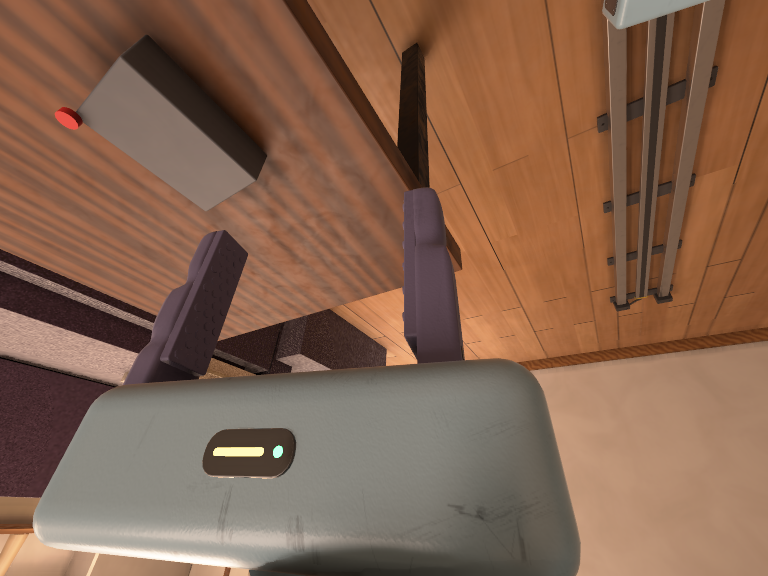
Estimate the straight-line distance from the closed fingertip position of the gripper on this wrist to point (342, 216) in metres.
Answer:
0.324

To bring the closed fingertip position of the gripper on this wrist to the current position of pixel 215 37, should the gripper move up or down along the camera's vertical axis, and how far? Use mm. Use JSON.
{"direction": "up", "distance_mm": 180}

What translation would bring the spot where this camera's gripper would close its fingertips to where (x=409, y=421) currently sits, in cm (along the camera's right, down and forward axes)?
(-0.4, 5.1, -6.2)

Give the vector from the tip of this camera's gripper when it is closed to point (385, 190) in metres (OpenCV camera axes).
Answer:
(-0.006, -0.090, 0.271)

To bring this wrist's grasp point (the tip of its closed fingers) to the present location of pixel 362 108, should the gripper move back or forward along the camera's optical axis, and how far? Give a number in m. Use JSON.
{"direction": "forward", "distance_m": 0.206}

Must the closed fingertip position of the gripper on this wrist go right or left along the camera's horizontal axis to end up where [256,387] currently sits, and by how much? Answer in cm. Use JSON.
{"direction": "left", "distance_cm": 3.5}

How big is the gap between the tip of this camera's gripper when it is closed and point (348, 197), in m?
0.301

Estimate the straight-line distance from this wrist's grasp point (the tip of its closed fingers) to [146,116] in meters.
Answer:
0.297

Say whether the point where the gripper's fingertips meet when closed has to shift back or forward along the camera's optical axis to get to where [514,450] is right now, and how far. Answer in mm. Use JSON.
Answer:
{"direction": "back", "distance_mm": 68}

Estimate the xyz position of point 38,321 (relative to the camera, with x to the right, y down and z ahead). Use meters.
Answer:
(-1.307, 0.127, 1.204)

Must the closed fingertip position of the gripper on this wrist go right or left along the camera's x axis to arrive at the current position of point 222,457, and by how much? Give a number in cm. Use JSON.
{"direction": "left", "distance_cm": 3.8}

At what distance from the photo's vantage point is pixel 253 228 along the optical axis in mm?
455

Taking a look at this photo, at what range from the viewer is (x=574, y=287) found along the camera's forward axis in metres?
1.857

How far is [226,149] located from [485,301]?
1.918 m

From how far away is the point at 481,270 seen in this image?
1.771m

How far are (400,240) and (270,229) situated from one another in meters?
0.187

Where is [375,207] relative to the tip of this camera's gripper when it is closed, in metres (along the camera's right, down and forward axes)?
(-0.019, -0.075, 0.295)

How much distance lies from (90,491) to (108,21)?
1.198 feet

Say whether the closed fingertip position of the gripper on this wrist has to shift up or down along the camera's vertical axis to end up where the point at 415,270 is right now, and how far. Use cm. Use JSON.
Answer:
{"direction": "down", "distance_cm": 2.4}

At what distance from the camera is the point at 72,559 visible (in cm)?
253.2
